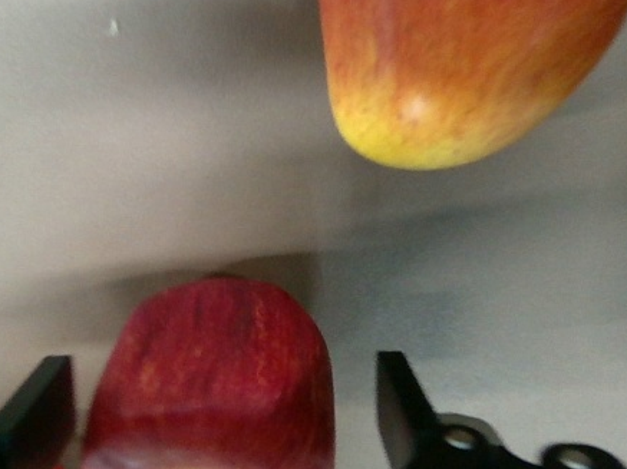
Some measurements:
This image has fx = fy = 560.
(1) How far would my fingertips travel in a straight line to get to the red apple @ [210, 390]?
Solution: The fingertips are 1.6 inches from the red apple @ [210, 390].
